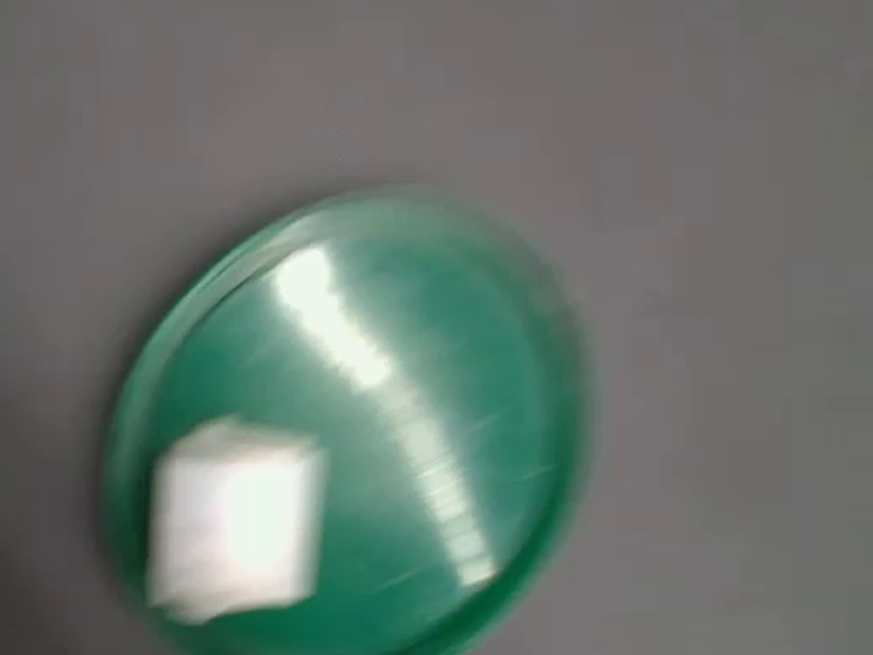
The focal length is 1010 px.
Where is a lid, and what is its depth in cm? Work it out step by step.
Position in the image: (382, 324)
Edge pixels: (183, 649), (517, 240)
Apparent size = √((517 - 183)² + (649 - 240)²) = 528 px
Physical size ≈ 9.8 cm
Distance = focal length × physical size / apparent size = 1010 × 9.8 / 528 = 18.7 cm
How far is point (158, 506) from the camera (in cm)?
17.7
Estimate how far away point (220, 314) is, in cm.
17.7
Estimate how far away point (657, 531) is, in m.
0.22
